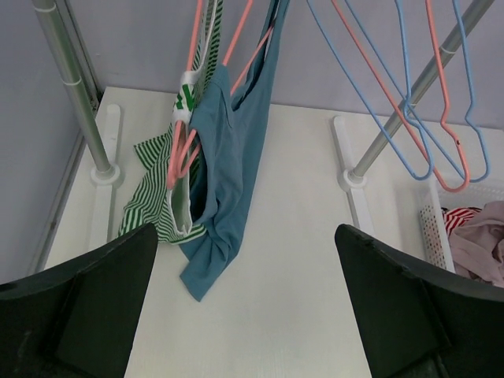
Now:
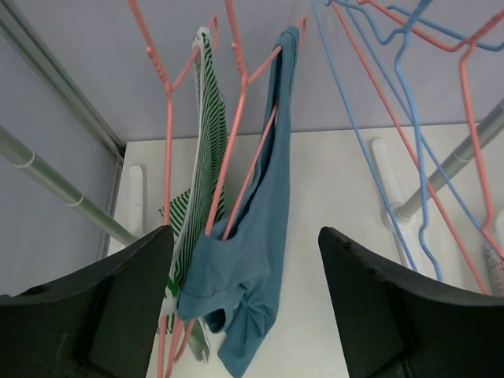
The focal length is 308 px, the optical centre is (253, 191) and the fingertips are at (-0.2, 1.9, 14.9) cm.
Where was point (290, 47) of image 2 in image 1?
out of view
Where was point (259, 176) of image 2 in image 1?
[251, 82]
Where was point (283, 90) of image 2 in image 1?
[279, 14]
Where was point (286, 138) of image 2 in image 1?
[273, 67]
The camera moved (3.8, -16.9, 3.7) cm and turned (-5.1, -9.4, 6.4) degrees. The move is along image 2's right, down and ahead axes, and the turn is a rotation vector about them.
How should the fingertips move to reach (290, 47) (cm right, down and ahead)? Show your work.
Same point in image 1: out of view, so can't triangulate
Depth by eye ≈ 31.4 cm
Right of the camera = (x − centre x) × depth ÷ focal length = (290 − 253) × 31.4 ÷ 308 = 3.8 cm
Down from the camera = (y − centre y) × depth ÷ focal length = (47 − 191) × 31.4 ÷ 308 = -14.7 cm
Offset = (right, down, depth) − fingertips = (3.8, -14.7, 31.4) − (-0.2, 1.9, 14.9) = (4.0, -16.6, 16.5) cm
Would the fingertips close on that exact spot? no
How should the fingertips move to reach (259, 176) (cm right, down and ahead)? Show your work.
Same point in image 1: (251, 82)
Lens distortion: small
With the camera's turn undone = (251, 82) rotated by (5.1, 9.4, -6.4) degrees = (288, 47)
Disparity in y = 47 − 176 = -129 px
Pixels from centre = 47 − 191 = -144 px
Depth = (focal length × move down − pixels from centre × move ahead) ÷ disparity = (308 × (-16.9) − (-144) × 3.7) ÷ (-129) = (-5205.2 − (-532.8)) ÷ (-129) = -4672.4 ÷ (-129) = 36.2 cm
Right of the camera = (x − centre x) × depth ÷ focal length = (259 − 253) × 36.2 ÷ 308 = 0.7 cm
Down from the camera = (y − centre y) × depth ÷ focal length = (176 − 191) × 36.2 ÷ 308 = -1.8 cm
Offset = (right, down, depth) − fingertips = (0.7, -1.8, 36.2) − (-0.2, 1.9, 14.9) = (0.9, -3.7, 21.3) cm
Would the fingertips close on that exact spot? no
